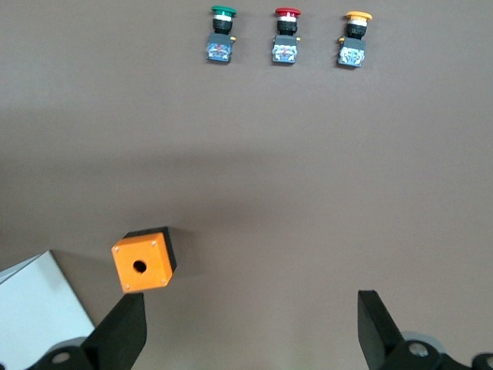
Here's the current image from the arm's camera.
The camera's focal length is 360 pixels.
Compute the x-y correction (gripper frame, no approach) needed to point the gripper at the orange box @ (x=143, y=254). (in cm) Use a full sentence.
To line the gripper up with the orange box @ (x=143, y=254) in its own frame, it should move 19.1 cm left and 12.3 cm down.
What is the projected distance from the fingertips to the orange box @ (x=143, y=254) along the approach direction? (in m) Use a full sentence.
The fingertips would draw level with the orange box @ (x=143, y=254) after a forward move of 0.388 m.
